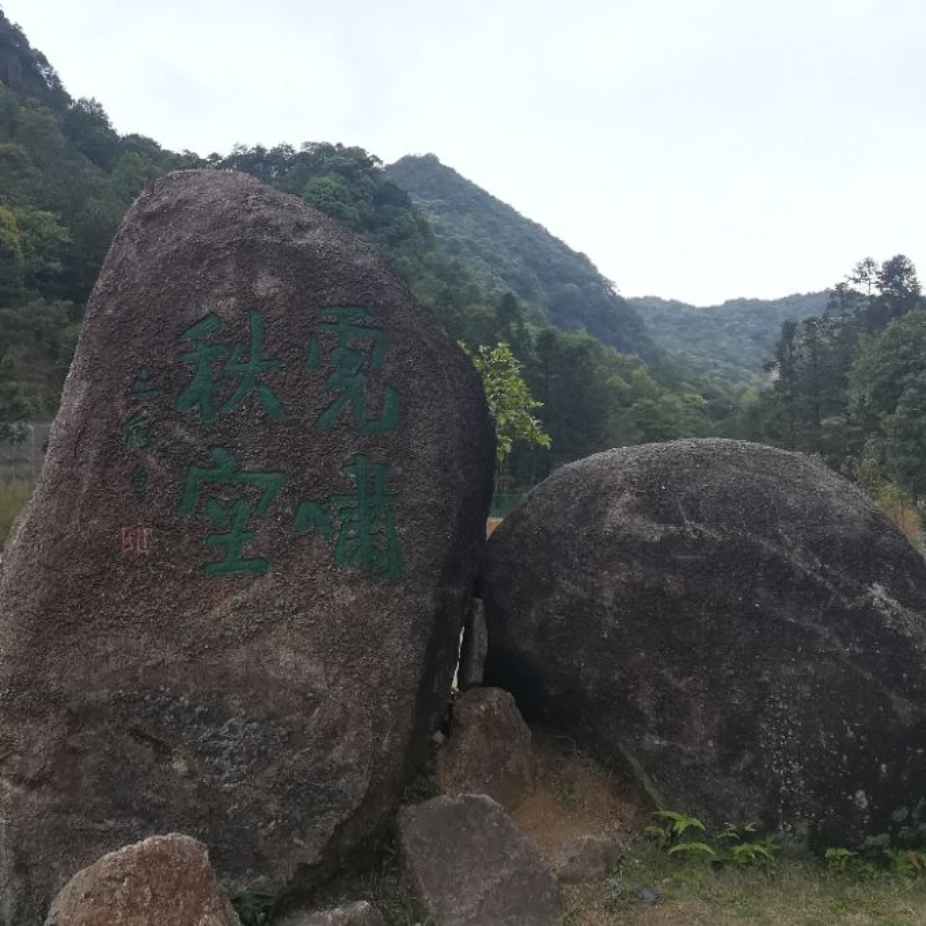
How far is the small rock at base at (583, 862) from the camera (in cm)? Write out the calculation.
Edge pixels: (552, 859), (620, 858)
Real span ≈ 27.7 cm
Apparent span = √((620 − 552)² + (859 − 858)²) = 68 px
Focal length ≈ 1120 px
Depth = focal length × real span / apparent span = 1120 × 27.7 / 68 = 456.2 cm
